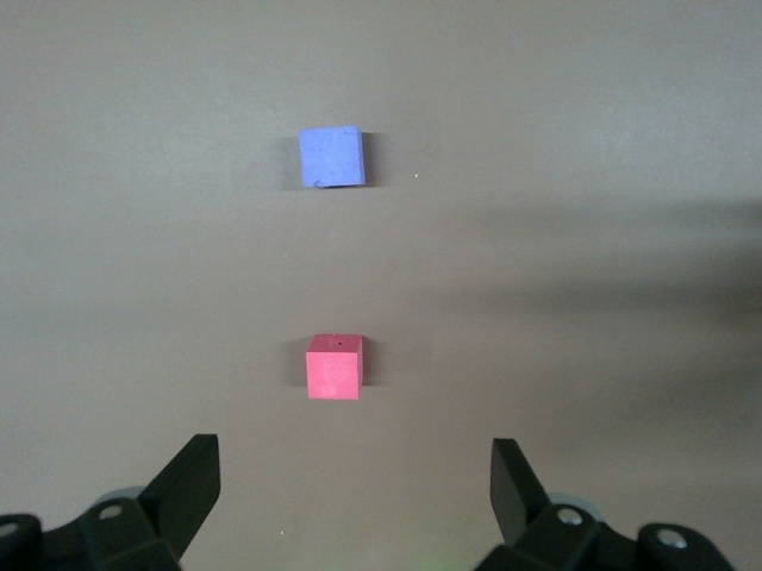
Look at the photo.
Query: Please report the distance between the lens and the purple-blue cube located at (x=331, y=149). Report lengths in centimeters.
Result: Maybe 47.4 cm.
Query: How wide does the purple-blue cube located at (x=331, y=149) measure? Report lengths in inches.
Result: Maybe 2.5 in.
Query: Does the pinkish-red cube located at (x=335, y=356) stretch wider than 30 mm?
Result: yes
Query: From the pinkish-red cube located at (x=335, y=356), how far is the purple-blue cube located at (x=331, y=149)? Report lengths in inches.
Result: About 9.0 in, straight-line.
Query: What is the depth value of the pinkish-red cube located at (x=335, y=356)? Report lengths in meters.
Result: Close to 0.533 m.
